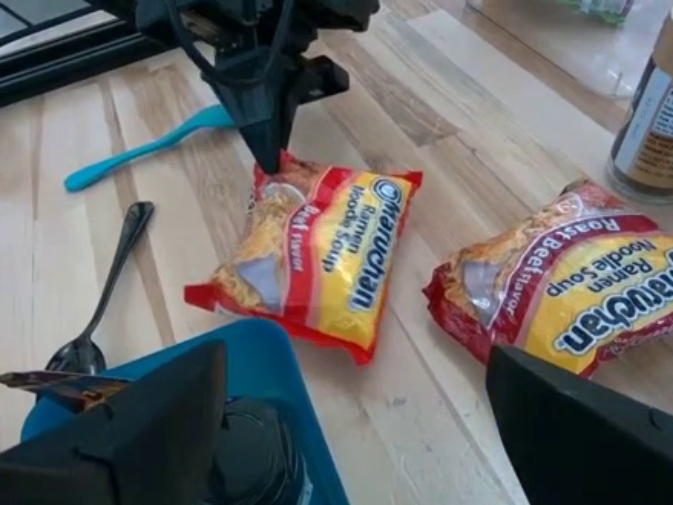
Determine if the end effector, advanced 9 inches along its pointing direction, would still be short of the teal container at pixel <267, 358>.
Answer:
no
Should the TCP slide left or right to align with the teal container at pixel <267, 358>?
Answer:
left
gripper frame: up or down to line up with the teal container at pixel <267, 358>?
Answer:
down
